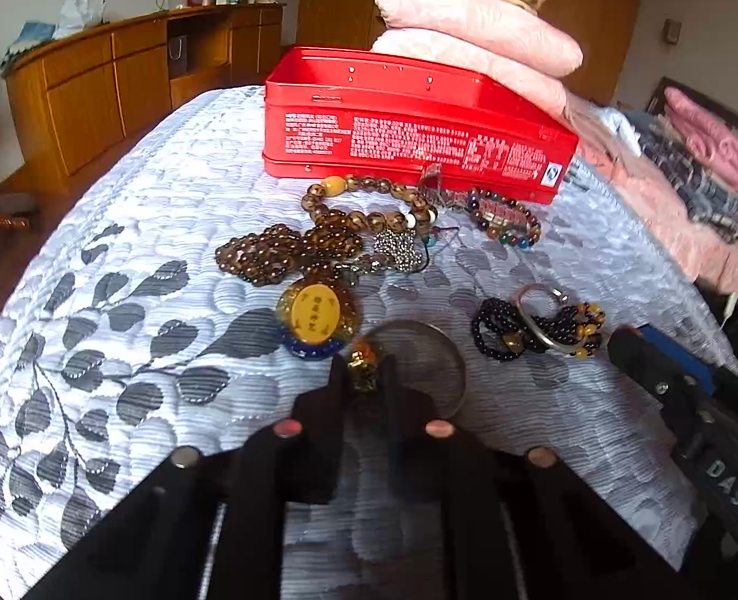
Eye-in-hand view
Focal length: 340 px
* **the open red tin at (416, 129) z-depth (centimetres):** 19.7
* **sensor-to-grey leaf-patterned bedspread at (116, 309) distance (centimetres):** 12.6
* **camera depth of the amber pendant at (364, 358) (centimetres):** 12.9
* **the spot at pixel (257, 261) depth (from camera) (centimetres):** 14.8
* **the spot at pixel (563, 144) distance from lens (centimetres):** 20.8
